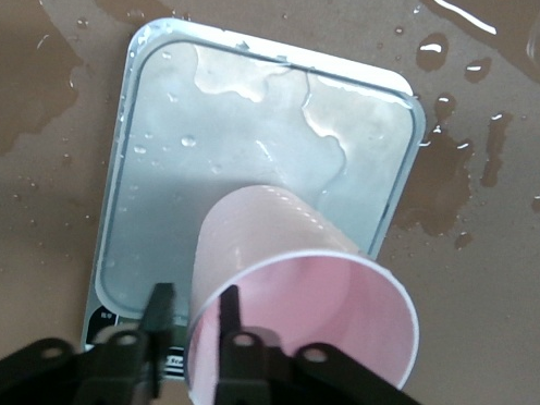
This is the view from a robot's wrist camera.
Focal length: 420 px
The pink cup at (301, 295) lies roughly 6.8 cm from the fingertips.
